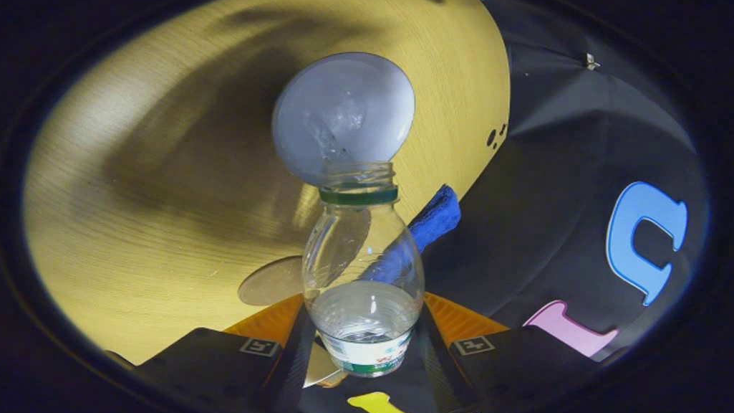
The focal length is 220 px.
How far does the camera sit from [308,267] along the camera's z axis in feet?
0.336

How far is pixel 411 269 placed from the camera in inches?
4.00

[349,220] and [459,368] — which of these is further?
[349,220]

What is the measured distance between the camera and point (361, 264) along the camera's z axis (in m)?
0.094

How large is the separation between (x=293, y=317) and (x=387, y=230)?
0.076 metres

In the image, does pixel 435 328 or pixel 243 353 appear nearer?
pixel 243 353

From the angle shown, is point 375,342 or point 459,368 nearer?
point 459,368

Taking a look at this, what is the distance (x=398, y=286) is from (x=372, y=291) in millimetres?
13

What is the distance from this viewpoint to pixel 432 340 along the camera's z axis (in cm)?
8.3

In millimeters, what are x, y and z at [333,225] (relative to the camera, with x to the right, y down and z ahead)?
(-15, 10, 98)

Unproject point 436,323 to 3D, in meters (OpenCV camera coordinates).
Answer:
(0.038, 0.070, 0.096)

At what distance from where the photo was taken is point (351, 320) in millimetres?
94

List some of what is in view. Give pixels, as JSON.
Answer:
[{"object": "round coaster", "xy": [271, 282]}, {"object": "clear water bottle", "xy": [362, 262]}, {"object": "open teacup", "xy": [342, 115]}]

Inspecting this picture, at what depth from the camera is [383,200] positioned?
9.6 cm

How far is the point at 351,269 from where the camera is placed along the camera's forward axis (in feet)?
0.308

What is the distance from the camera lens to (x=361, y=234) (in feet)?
0.311

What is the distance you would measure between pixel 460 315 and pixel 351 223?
0.281 ft

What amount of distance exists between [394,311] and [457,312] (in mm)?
41
